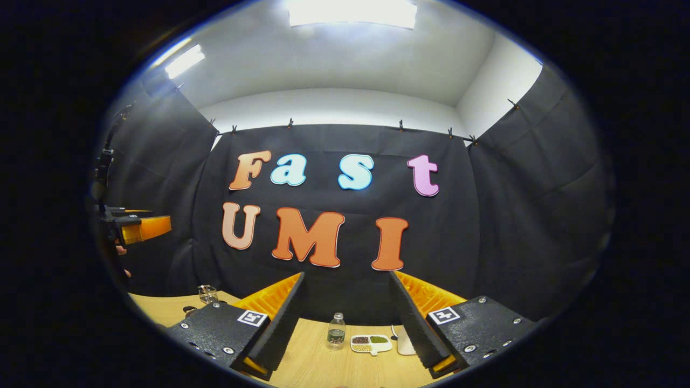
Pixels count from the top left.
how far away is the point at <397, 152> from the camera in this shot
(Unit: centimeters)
Estimated at 104.6 centimeters.

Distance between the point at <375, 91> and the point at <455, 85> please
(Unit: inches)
That's roughly 50.4 inches.

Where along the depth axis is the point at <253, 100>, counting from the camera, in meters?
It's about 1.991 meters away.

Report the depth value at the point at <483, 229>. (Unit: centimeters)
Somewhere near 76.6 centimeters.

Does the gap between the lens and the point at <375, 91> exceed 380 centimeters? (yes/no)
no

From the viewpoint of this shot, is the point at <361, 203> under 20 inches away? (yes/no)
no

